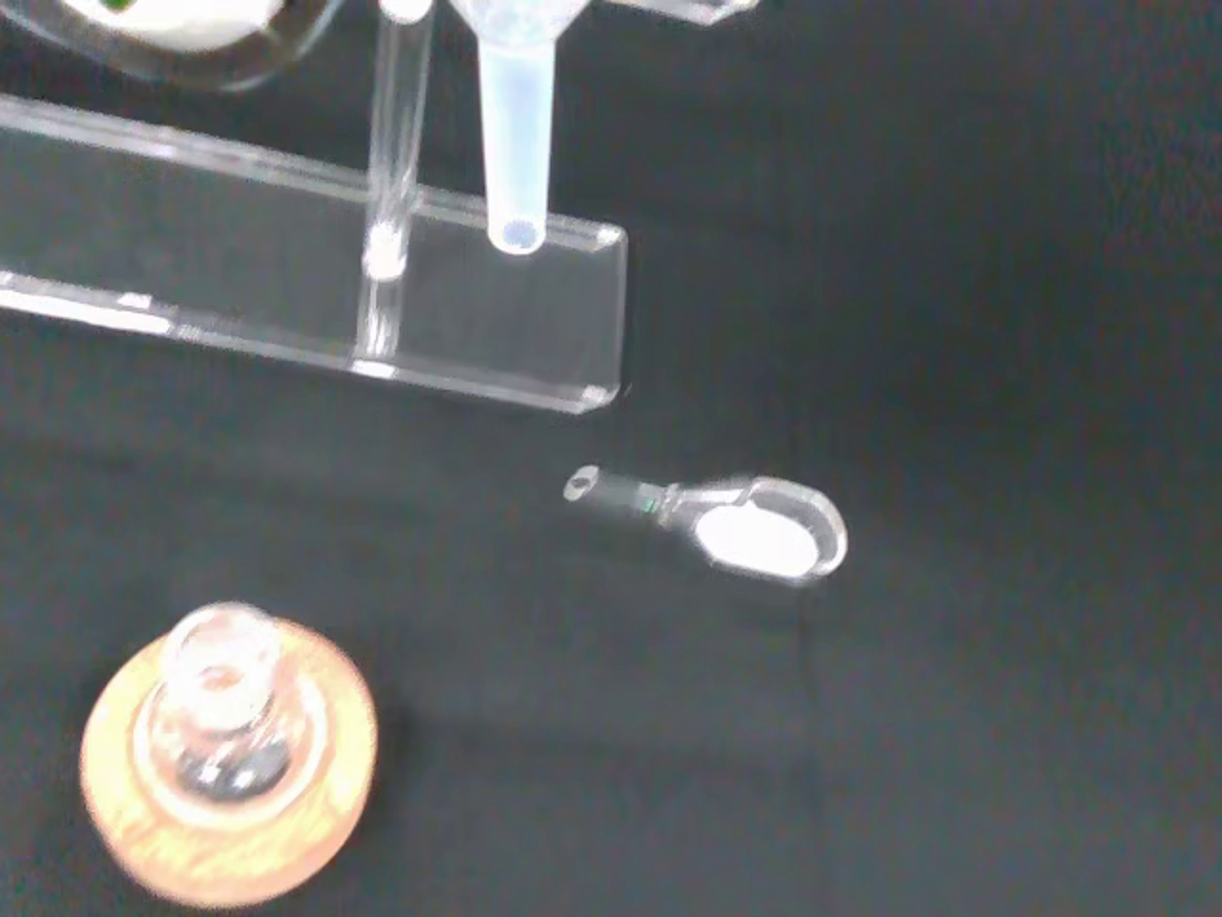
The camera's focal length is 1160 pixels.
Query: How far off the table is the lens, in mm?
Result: About 368 mm
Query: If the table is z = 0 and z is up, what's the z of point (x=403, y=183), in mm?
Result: About 52 mm
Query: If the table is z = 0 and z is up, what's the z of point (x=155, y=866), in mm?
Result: About 28 mm
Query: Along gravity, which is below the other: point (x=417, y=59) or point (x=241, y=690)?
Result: Point (x=241, y=690)
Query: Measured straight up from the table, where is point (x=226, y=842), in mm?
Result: About 29 mm
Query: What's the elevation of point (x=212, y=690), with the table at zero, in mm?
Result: About 85 mm
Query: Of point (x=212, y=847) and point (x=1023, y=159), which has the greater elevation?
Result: Point (x=212, y=847)
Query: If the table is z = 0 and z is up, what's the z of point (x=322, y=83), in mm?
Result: About 0 mm
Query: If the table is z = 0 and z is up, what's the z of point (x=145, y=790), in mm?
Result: About 31 mm
